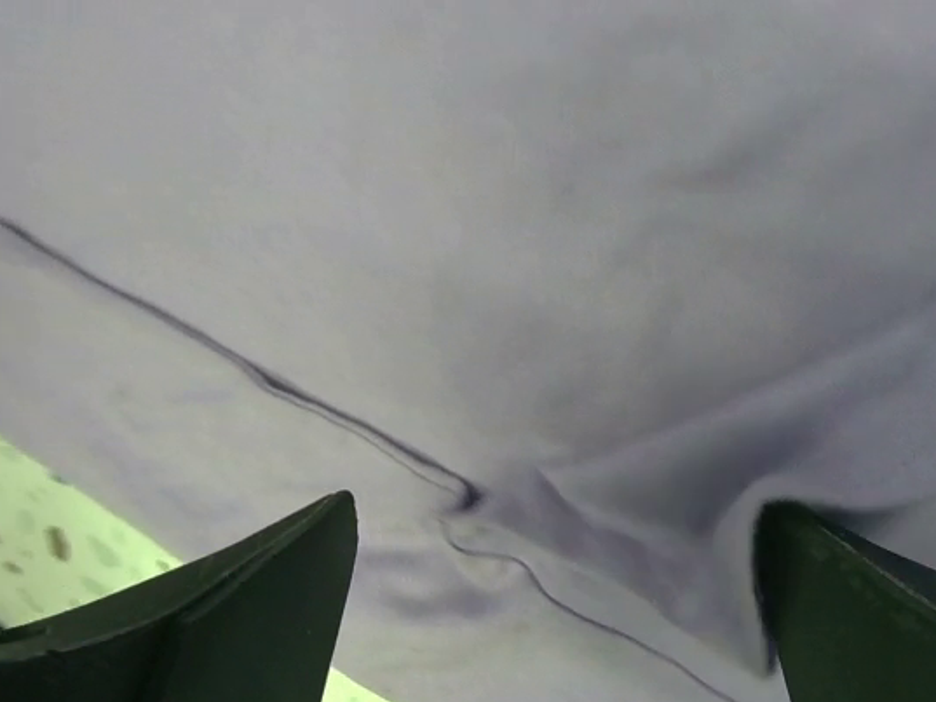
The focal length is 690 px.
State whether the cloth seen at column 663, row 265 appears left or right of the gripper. right
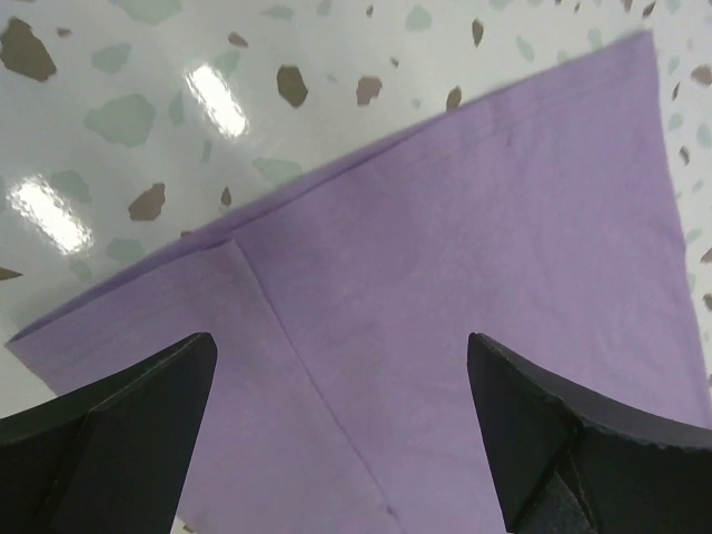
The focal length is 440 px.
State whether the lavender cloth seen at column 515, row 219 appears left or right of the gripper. right
